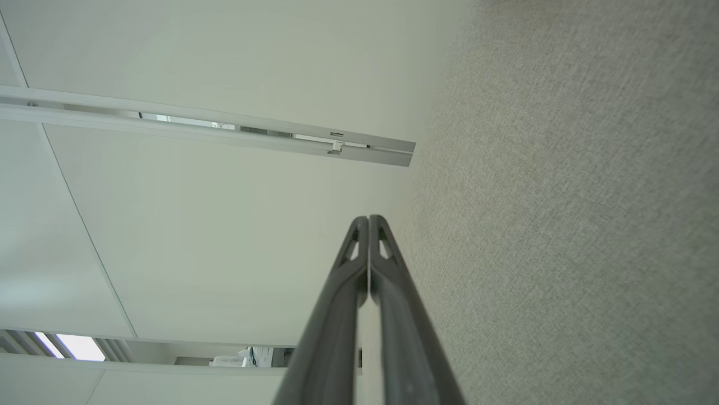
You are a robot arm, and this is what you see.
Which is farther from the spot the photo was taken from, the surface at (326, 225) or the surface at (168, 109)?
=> I'd go with the surface at (326, 225).
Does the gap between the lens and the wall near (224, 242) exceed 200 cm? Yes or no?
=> no
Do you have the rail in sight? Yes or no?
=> yes
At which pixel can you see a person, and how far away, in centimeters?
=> There isn't a person in this view.
